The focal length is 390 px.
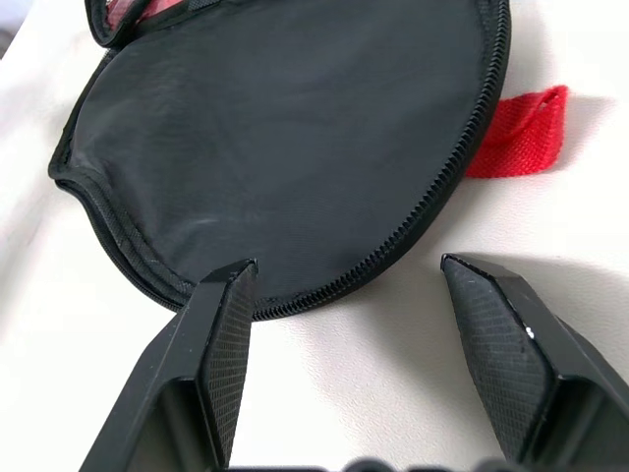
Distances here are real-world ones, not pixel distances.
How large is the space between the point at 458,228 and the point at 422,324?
29mm

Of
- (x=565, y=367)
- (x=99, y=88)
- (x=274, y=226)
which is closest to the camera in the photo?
(x=565, y=367)

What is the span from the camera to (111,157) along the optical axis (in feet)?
0.674

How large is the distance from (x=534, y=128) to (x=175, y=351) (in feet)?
0.341

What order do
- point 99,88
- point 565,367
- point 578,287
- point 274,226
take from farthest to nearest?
1. point 99,88
2. point 274,226
3. point 578,287
4. point 565,367

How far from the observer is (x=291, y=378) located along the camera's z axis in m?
0.119

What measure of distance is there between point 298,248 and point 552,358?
79 mm

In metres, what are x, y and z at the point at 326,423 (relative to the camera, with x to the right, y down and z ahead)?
(0.005, 0.054, 0.110)

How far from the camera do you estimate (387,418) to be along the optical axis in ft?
0.335

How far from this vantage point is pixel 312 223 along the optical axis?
0.126m

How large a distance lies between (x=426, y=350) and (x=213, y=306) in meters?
0.060

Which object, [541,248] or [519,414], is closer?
[519,414]

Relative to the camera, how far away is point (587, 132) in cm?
10.2

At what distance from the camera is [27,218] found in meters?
0.260

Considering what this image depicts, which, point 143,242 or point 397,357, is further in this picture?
point 143,242

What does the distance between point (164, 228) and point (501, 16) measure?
14.2 centimetres

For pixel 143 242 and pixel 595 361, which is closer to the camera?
pixel 595 361

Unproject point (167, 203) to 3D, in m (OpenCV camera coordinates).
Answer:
(-0.062, -0.014, 0.169)

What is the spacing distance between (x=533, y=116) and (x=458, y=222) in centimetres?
3.4

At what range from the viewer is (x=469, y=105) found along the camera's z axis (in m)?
0.111

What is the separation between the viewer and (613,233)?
0.093m

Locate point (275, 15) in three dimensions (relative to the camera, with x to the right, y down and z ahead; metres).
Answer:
(-0.015, -0.097, 0.171)

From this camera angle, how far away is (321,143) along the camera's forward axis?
0.133 meters
